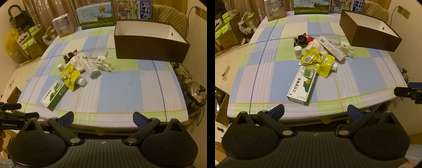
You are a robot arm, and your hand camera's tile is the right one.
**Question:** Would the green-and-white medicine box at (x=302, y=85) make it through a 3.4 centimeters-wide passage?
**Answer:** no

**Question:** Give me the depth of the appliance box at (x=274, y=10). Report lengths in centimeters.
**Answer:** Around 49.3 centimeters.

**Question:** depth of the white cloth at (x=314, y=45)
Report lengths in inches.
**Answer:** Somewhere near 13.5 inches.

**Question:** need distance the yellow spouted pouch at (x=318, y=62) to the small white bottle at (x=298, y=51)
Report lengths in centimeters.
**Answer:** approx 8.6 centimeters

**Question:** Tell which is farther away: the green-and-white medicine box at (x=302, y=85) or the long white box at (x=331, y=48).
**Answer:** The long white box is further away.

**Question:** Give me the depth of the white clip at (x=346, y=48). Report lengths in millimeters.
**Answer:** Roughly 359 millimeters from the viewpoint.

